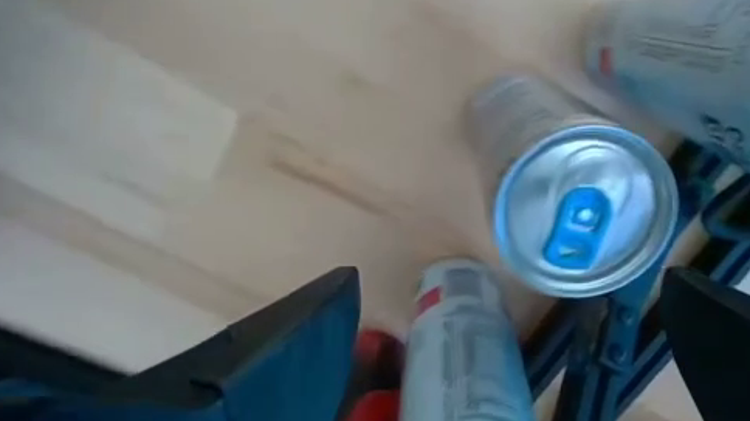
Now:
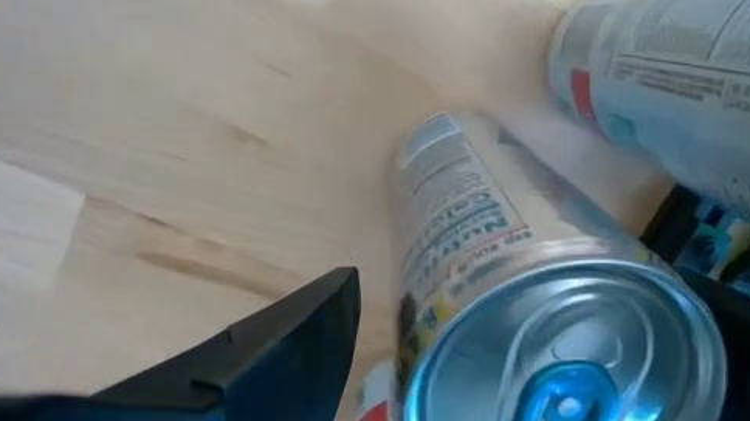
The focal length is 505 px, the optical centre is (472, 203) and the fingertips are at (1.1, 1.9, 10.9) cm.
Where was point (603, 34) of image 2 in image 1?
[620, 22]
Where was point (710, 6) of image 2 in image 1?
[681, 6]
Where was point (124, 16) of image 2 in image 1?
out of view
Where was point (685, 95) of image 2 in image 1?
[662, 59]
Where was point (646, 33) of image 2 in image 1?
[644, 21]
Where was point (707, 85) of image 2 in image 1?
[678, 52]
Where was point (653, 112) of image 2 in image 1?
[644, 71]
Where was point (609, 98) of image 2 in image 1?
[621, 64]
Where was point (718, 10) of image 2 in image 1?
[684, 8]
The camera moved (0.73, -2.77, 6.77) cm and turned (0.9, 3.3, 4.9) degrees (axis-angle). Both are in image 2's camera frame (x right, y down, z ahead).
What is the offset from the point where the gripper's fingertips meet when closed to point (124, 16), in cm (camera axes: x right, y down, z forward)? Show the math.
Match in image 1: out of view, so can't triangulate
Estimated depth ≈ 16.8 cm
Right of the camera = (x - centre x) · depth / focal length = (124 - 472) · 16.8 / 505 = -11.6 cm
Down from the camera = (y - centre y) · depth / focal length = (16 - 203) · 16.8 / 505 = -6.2 cm
From the fingertips = (right, down, depth) - fingertips = (-11.6, -6.2, 16.8) - (1.1, 1.9, 10.9) = (-12.7, -8.1, 5.9) cm
Between the fingers? no
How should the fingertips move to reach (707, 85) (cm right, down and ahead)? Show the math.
Match in image 1: (678, 52)
Lens distortion: small
Corrected for the turn = (678, 52) rotated by (-0.9, -3.3, -4.9) degrees = (631, 48)
Parallax in x = 631 - 707 = -76 px
Pixels from centre = 631 - 472 = 159 px
Depth = (focal length · move right - pixels from centre · move ahead) / parallax = (505 · 0.73 - 159 · 6.77) / (-76) = (368.65 - 1076.43) / (-76) = -707.78 / (-76) = 9.3 cm
Right of the camera = (x - centre x) · depth / focal length = (707 - 472) · 9.3 / 505 = 4.3 cm
Down from the camera = (y - centre y) · depth / focal length = (85 - 203) · 9.3 / 505 = -2.2 cm
From the fingertips = (right, down, depth) - fingertips = (4.3, -2.2, 9.3) - (1.1, 1.9, 10.9) = (3.2, -4.1, -1.6) cm
Between the fingers? no
